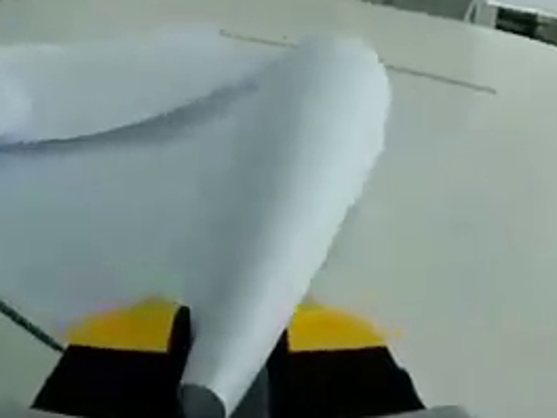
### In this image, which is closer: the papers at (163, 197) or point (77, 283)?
Point (77, 283)

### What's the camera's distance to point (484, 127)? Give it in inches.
12.5 inches

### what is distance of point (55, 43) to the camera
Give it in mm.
387 millimeters

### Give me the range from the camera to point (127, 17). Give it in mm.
511 millimeters

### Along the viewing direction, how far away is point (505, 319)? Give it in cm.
15.0 centimeters

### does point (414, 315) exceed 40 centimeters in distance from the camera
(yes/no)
No

